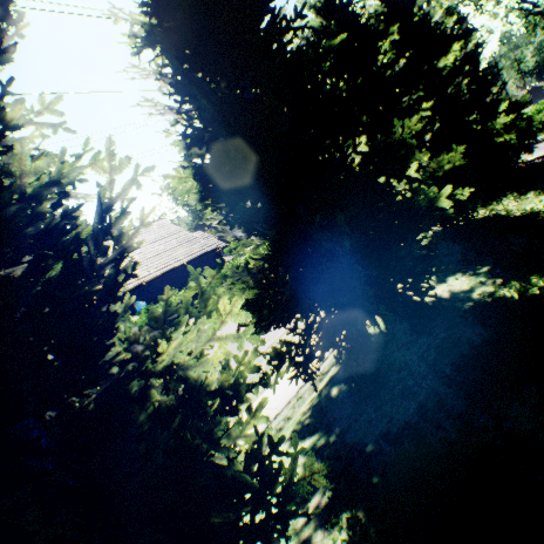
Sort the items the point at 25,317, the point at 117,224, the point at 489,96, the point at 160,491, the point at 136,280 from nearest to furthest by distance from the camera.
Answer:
the point at 160,491, the point at 25,317, the point at 117,224, the point at 489,96, the point at 136,280

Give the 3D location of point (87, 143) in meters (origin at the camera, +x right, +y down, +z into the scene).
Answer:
(-1.98, -1.39, 3.98)

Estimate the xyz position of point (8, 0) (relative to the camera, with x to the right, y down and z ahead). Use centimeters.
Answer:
(-278, -287, 380)

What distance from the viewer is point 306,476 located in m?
3.82

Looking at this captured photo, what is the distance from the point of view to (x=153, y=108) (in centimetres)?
762

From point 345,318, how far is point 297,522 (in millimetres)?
3425

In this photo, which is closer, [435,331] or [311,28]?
[311,28]

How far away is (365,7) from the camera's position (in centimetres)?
1010

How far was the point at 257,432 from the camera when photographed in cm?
395

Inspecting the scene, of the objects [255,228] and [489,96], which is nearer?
[255,228]

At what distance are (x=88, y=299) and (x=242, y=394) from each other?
88.1 inches

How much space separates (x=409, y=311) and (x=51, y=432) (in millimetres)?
5578

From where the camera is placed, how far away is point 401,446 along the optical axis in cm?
500

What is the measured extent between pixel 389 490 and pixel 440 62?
16242 millimetres

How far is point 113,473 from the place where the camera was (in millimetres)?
2951

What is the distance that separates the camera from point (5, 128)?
3250 millimetres

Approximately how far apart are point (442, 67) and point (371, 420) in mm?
15209

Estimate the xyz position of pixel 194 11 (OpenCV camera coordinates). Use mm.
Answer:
(-1323, -4437, 6042)

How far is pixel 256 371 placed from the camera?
5.18 m

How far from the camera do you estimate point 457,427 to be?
14.9 feet

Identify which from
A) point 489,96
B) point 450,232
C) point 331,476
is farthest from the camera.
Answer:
point 489,96

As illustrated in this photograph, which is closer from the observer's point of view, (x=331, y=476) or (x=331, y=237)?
(x=331, y=476)

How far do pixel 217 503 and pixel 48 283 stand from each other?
2.15 meters
